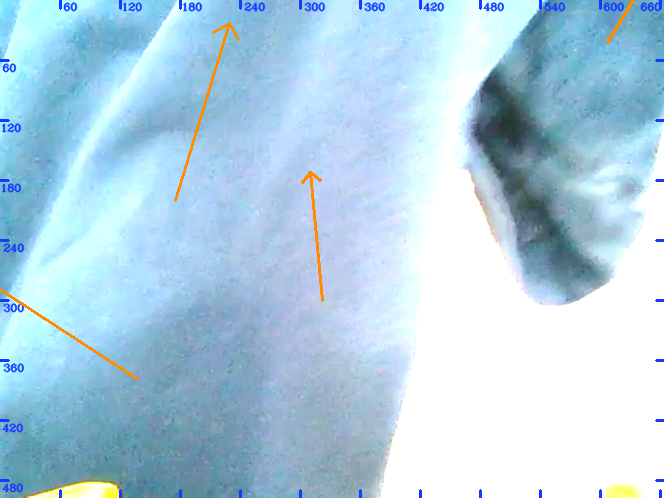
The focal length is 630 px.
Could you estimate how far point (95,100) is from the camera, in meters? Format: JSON {"result_m": 0.215}
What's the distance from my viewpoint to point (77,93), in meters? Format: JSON {"result_m": 0.215}
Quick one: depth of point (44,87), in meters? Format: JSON {"result_m": 0.214}
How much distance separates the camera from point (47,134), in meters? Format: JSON {"result_m": 0.210}
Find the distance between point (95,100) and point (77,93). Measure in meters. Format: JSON {"result_m": 0.006}
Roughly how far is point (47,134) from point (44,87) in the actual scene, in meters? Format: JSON {"result_m": 0.017}
